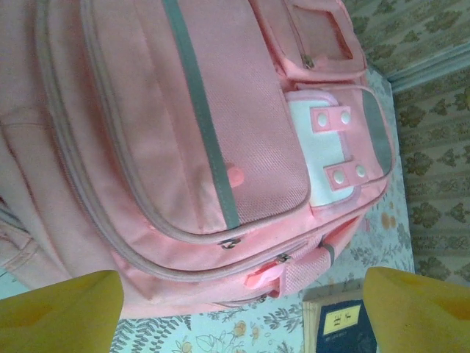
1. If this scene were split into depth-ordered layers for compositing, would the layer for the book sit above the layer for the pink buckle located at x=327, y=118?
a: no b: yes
a
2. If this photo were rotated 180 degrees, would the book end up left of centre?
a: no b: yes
b
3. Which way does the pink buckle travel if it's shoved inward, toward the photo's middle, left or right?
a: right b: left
b
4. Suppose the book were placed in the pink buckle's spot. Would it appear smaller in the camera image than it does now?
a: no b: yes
a
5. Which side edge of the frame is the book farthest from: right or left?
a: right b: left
b
